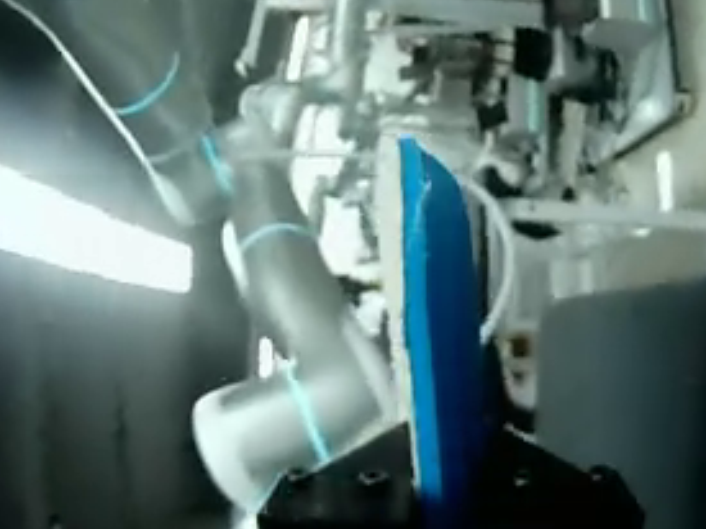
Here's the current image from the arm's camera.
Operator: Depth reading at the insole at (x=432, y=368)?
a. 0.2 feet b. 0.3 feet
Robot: b.
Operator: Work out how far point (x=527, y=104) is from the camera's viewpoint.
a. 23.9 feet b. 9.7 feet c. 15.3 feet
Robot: b.
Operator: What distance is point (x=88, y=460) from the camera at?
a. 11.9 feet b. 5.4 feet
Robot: a.
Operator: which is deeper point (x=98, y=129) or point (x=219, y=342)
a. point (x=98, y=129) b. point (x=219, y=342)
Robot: b.
